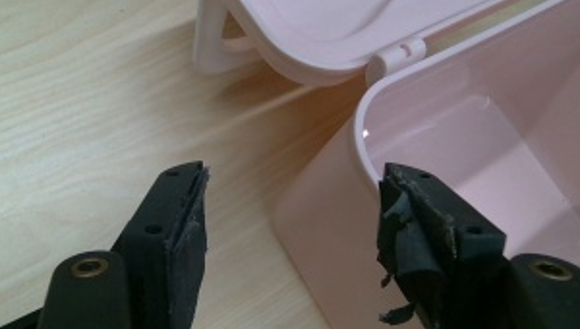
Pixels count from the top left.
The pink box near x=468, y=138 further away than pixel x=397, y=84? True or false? true
